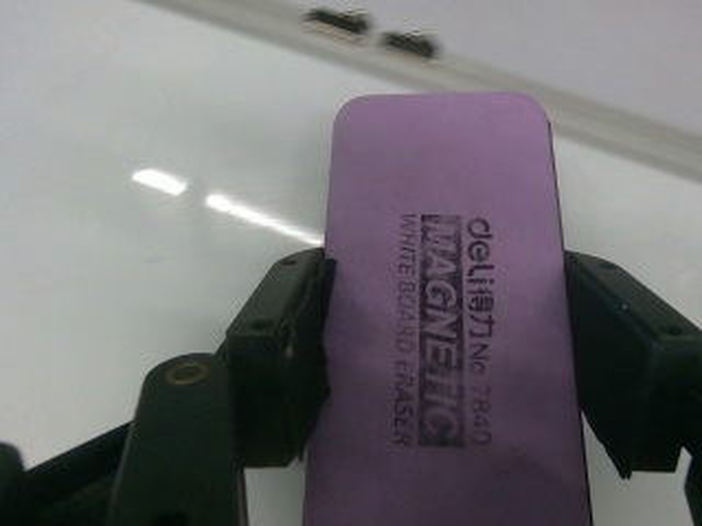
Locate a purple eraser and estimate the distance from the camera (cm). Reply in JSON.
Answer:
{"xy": [446, 318], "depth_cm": 8.2}

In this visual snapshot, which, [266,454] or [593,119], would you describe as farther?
[593,119]

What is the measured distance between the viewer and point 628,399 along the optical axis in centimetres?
6.6

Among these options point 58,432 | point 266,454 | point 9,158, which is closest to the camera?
point 266,454

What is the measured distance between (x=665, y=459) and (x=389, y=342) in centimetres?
4.5

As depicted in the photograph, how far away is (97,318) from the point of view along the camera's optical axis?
0.125 m

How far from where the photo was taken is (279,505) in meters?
0.108

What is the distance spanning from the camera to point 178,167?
0.141 meters

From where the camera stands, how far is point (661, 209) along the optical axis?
0.449 feet

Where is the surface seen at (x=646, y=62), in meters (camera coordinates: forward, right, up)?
(0.171, 0.112, 0.076)

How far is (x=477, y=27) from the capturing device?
0.175m

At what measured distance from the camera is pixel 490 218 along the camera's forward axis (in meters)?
0.087

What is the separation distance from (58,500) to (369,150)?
7.3cm

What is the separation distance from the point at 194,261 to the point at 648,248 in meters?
0.129

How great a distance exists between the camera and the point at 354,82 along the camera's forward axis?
0.151 meters

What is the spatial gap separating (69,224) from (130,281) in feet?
0.080

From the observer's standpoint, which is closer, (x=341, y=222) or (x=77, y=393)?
(x=341, y=222)

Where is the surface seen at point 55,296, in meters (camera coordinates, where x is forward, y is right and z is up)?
(0.128, -0.074, -0.009)
